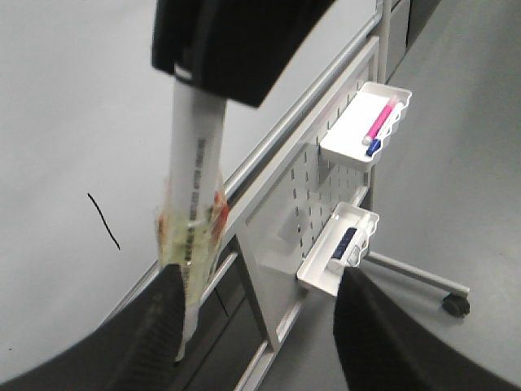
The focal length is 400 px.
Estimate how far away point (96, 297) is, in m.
0.305
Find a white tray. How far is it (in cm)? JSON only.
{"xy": [343, 147], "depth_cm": 64.0}
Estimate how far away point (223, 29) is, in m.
0.089
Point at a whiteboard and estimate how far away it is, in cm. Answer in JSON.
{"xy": [85, 103], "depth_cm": 25.1}
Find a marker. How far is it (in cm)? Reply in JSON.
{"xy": [386, 112], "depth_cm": 68.5}
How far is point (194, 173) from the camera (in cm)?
12.1
